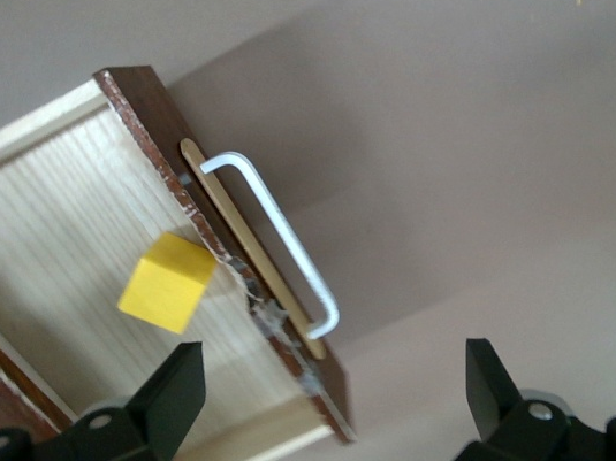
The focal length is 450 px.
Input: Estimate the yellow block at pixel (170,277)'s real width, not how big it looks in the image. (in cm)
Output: 4.8 cm
